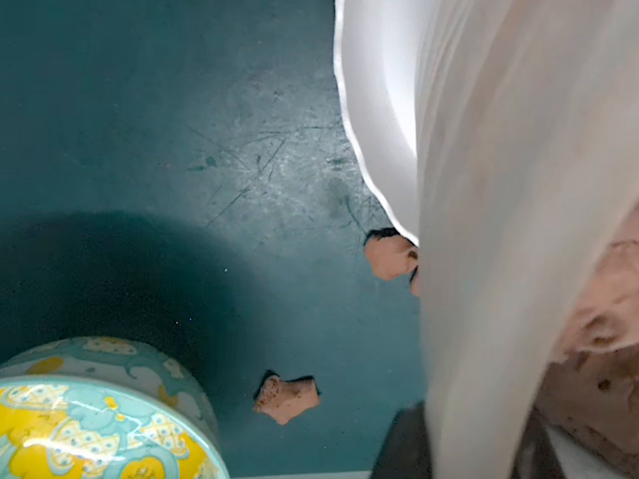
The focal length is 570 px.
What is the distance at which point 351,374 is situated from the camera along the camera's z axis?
0.310 m

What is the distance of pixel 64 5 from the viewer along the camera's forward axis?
0.221m

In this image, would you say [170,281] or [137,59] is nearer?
[137,59]

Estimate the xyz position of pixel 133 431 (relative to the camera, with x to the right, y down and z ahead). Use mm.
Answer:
(-83, 82, 329)

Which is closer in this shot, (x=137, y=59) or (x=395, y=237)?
(x=137, y=59)

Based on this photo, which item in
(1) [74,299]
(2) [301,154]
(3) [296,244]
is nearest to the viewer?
(2) [301,154]

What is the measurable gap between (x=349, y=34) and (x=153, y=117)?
8.5cm

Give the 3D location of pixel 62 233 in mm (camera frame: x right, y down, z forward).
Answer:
(-101, -6, 276)

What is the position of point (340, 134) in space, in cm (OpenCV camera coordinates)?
(0.9, -4.0, 23.4)

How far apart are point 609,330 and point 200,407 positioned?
7.58 inches

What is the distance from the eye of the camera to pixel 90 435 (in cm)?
33.2

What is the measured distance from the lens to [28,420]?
324 millimetres

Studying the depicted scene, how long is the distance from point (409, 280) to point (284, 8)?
12.7 cm

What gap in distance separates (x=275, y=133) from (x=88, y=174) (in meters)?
0.076

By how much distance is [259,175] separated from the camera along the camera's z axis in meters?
0.250

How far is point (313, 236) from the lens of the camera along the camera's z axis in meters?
0.265

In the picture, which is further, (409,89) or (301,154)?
(301,154)

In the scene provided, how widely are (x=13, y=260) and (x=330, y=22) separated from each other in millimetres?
167

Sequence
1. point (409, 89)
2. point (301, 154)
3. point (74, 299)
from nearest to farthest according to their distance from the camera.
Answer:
point (409, 89), point (301, 154), point (74, 299)

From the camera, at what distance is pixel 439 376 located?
7.9cm

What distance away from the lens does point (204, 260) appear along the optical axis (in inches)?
10.91

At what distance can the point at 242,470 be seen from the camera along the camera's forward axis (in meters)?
0.357

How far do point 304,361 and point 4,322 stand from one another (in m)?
0.129
